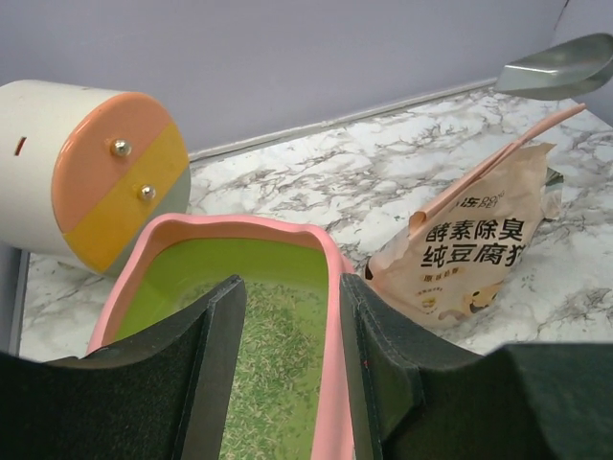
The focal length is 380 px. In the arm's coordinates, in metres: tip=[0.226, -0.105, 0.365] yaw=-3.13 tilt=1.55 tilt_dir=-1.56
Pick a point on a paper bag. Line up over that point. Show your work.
Paper bag: pixel (443, 268)
Going straight down, the gripper lands at: (313, 421)
Gap right in the picture ≈ 0.137 m
Gap up in the picture ≈ 0.131 m
Picture right, in the arm's axes = (cos(yaw), sin(yaw)) = (cos(-3.13), sin(-3.13)) = (-1.000, -0.012)
Picture up, in the arm's axes = (-sin(yaw), cos(yaw)) = (0.012, -1.000)
Move = gap right × picture right + gap up × picture up = 0.137 × (-1.000, -0.012) + 0.131 × (0.012, -1.000) = (-0.135, -0.133) m
Target = tip + move = (0.226, -0.105) + (-0.135, -0.133) = (0.091, -0.238) m
Length of the move = √((-0.135)² + (-0.133)²) = 0.190 m
Lined up before moving (within 0.02 m)? 0.190 ≥ 0.02, so no
